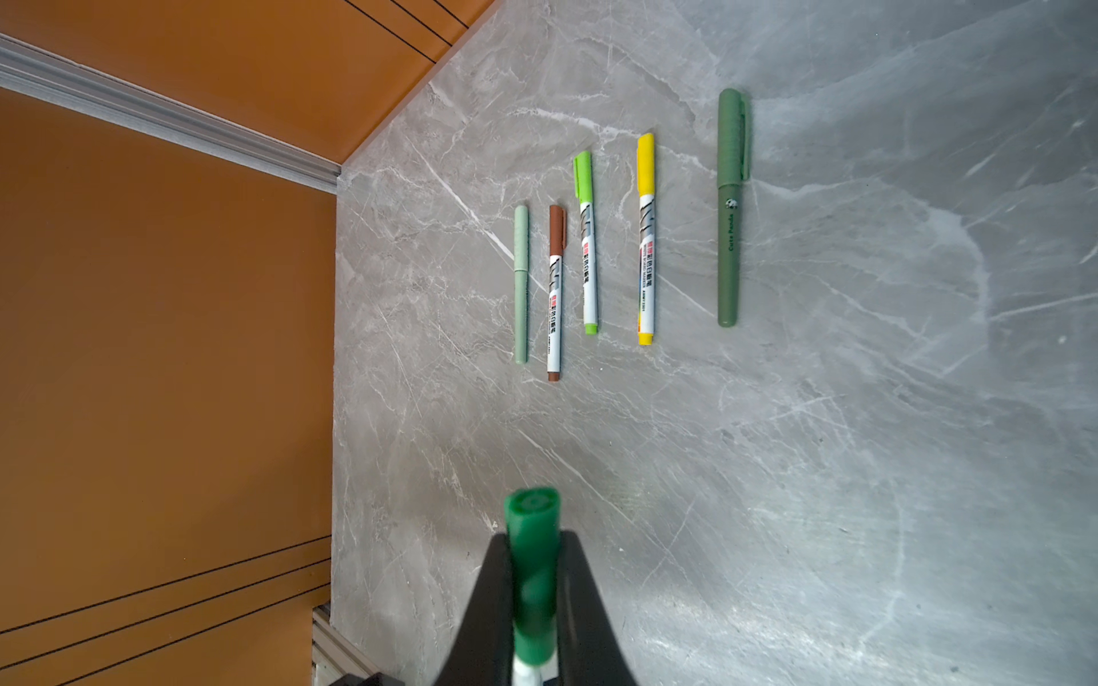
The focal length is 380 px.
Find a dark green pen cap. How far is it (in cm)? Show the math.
Position in the image: (734, 112)
Opposite edges: (733, 183), (734, 89)
Size in pixels = √((734 - 733)² + (183 - 89)²) = 94 px
Actual size ≈ 5.5 cm
Depth = focal length · actual size / size in pixels = 380 · 5.5 / 94 = 22.2 cm
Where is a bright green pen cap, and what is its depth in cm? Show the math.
Position in the image: (581, 163)
Opposite edges: (581, 152), (584, 202)
Size in pixels = √((584 - 581)² + (202 - 152)²) = 50 px
Actual size ≈ 3.9 cm
Depth = focal length · actual size / size in pixels = 380 · 3.9 / 50 = 29.6 cm
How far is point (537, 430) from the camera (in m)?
0.342
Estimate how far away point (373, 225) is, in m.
0.595
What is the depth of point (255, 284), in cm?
63.4
